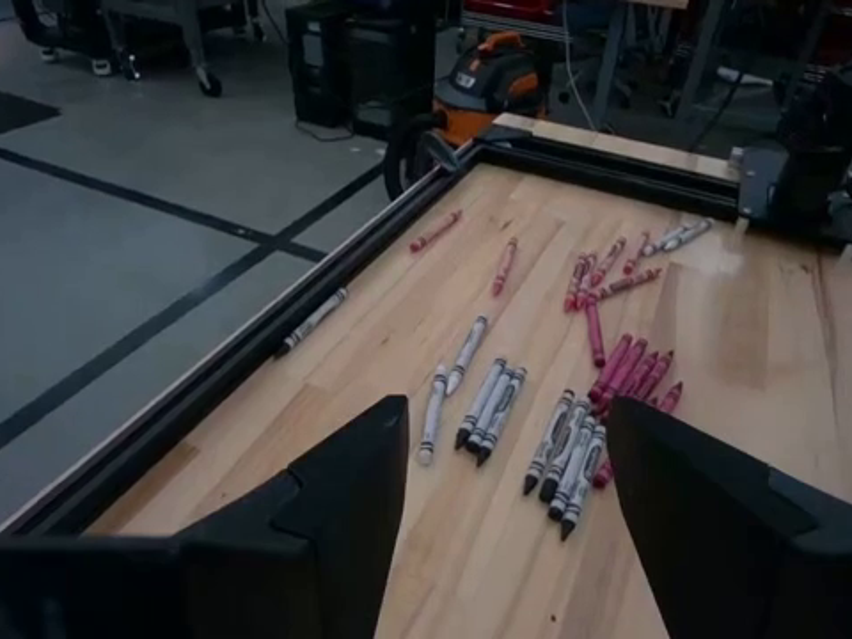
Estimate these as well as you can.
With 0.1 metres more along my pointing direction, would I still be short of the grey crayon @ 501,362?
yes

